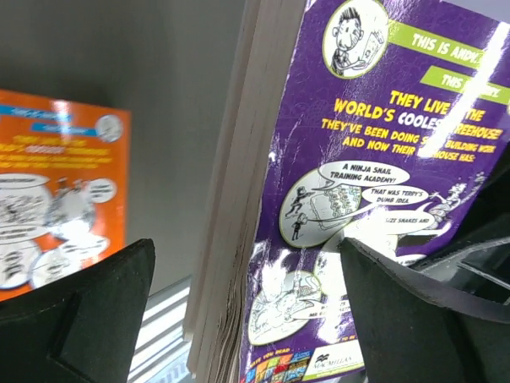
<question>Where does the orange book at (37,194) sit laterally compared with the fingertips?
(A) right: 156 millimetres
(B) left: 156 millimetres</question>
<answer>B</answer>
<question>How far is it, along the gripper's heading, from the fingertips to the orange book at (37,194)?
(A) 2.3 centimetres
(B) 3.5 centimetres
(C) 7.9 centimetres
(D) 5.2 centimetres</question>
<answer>C</answer>
